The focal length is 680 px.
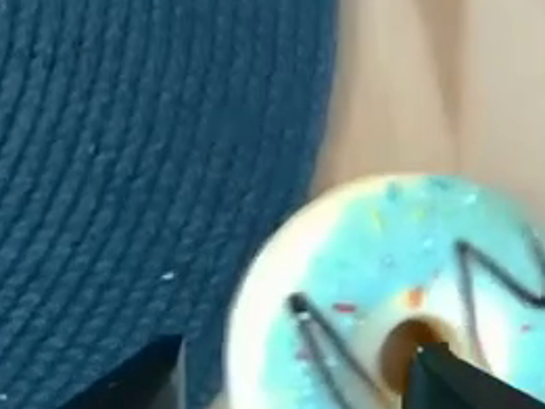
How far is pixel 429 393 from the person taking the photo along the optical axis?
3.65 inches

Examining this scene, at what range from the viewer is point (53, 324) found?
15.7 centimetres

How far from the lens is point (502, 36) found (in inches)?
7.53

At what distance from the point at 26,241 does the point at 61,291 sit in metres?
0.014

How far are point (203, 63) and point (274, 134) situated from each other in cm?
2.5

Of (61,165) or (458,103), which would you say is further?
(458,103)

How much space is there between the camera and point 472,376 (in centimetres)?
9.0

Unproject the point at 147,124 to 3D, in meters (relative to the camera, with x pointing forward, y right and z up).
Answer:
(0.166, -0.031, 0.019)

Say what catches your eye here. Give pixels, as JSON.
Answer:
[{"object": "black zigzag", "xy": [345, 374]}]

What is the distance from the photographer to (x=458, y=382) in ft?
0.289

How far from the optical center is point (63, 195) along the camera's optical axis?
160 mm

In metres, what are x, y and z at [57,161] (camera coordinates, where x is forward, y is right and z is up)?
(0.161, -0.051, 0.010)

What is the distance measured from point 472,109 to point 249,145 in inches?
2.47

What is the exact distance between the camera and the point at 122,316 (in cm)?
16.1

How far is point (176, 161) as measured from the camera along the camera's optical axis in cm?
16.7

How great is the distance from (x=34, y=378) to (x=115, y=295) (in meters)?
0.027
